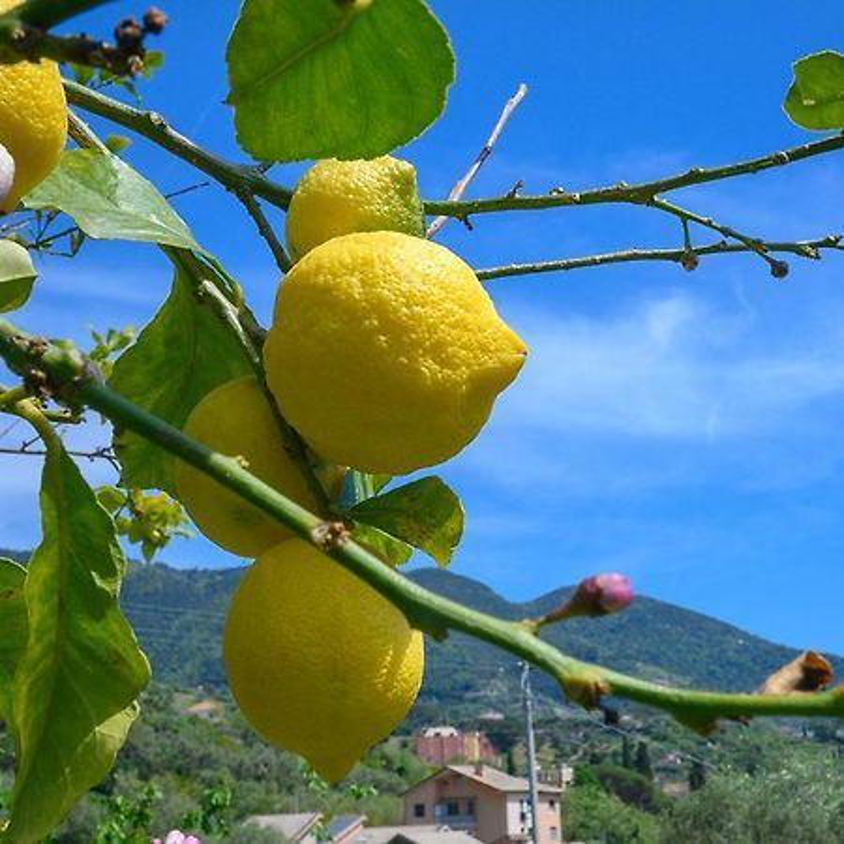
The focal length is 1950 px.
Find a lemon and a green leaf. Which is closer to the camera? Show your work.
Lemon: pixel (387, 351), depth ≈ 61.9 cm
Green leaf: pixel (171, 376), depth ≈ 77.9 cm
Comparison: 61.9 < 77.9
Answer: lemon
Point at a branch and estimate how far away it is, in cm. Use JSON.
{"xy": [179, 145], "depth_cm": 75.5}
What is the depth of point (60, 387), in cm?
56.2
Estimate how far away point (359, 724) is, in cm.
63.7
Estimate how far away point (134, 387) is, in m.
0.780
